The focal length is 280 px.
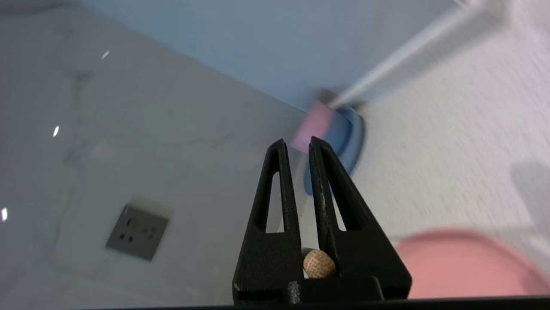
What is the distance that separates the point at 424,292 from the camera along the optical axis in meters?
0.26

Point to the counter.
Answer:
(451,150)

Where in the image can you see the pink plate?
(463, 265)

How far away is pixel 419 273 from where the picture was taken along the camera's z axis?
27.5 centimetres

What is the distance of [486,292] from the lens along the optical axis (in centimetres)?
21.6

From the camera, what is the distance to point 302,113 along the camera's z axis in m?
0.72

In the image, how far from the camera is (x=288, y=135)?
701mm

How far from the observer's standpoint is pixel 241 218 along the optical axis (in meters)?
0.62
